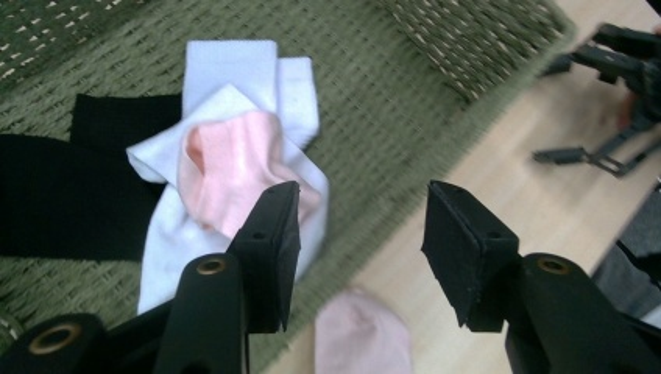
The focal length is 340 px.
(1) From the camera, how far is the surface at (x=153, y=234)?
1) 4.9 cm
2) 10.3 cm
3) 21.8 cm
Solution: 3)
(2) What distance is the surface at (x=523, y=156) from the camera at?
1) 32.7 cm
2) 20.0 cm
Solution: 1)
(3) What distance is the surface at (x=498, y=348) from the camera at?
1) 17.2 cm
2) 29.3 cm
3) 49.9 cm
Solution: 2)
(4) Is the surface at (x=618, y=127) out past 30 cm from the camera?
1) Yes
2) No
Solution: 1)
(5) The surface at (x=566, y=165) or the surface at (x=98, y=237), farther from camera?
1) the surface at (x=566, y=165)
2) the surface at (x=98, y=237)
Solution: 1)
